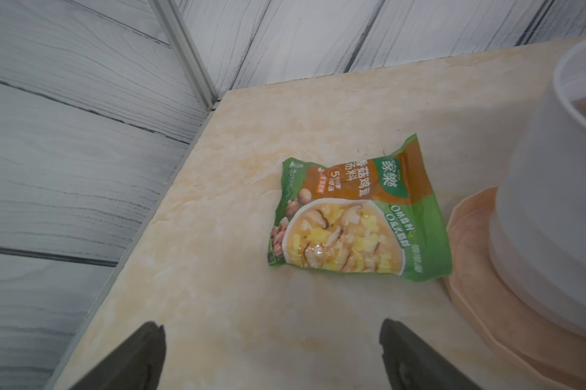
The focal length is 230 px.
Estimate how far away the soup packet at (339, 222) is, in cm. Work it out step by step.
Real size ≈ 13.9 cm
Endpoints: (271, 235), (437, 204)
Apparent size = sqrt((437 - 271)^2 + (235 - 204)^2) = 169 px
Depth = focal length * real size / apparent size = 230 * 13.9 / 169 = 18.9 cm
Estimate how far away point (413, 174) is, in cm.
20.8
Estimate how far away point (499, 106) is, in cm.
25.9
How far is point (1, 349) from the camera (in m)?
0.23
